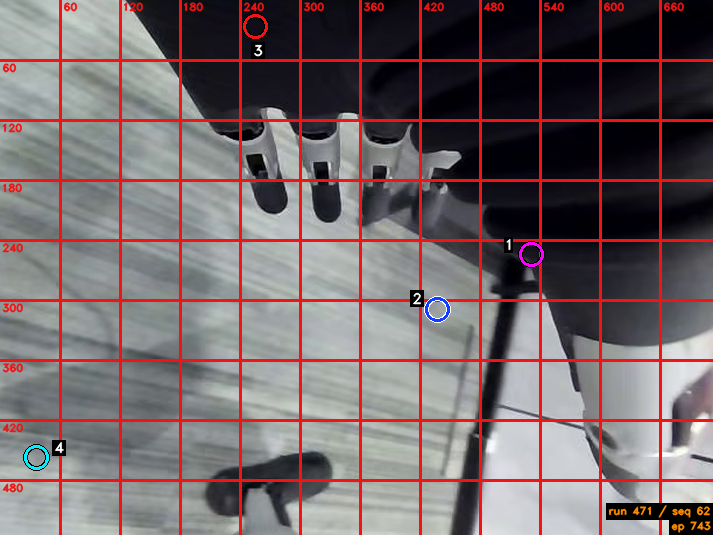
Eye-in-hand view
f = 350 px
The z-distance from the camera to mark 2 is 77.0cm.
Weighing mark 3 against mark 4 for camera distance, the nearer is mark 3.
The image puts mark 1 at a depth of 6.6cm.
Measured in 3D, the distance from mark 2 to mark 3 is 74.5cm.
